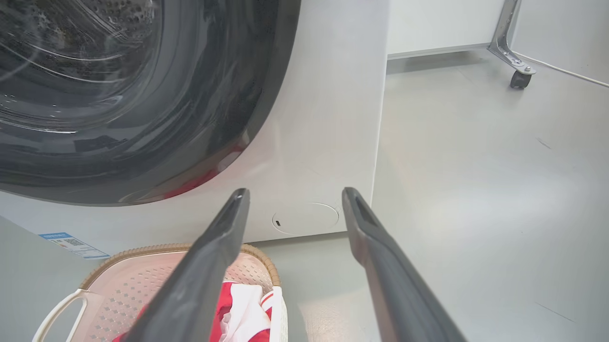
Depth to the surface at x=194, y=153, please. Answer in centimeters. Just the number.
25.2
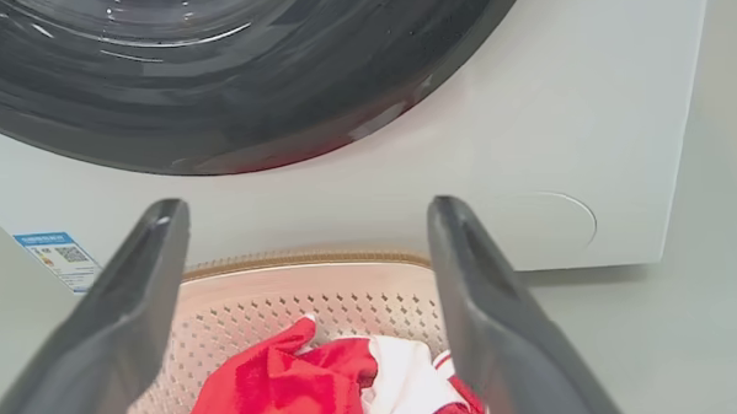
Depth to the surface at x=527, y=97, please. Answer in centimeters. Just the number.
41.7
